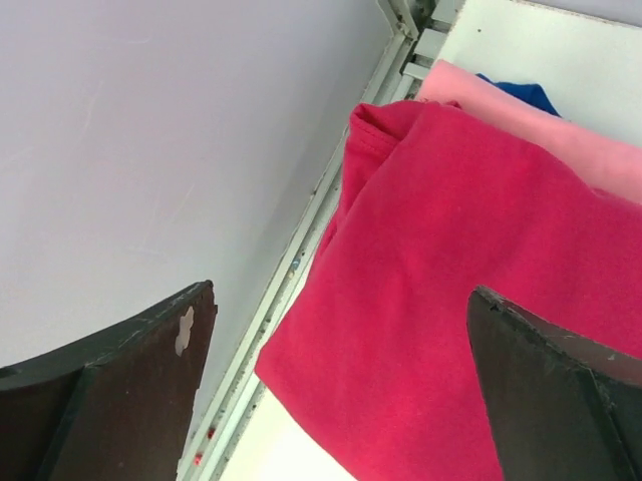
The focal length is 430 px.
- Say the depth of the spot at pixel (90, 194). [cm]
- Depth: 22.5cm.
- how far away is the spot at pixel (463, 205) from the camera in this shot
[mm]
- 235mm, roughly.
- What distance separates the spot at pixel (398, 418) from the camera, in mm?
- The camera is 232mm from the spot at pixel (398, 418).
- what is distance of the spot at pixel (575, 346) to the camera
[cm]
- Depth: 9.0cm.
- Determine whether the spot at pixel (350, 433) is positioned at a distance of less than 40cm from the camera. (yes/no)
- Yes.
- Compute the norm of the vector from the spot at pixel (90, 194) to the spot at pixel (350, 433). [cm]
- My estimate is 18.9cm.
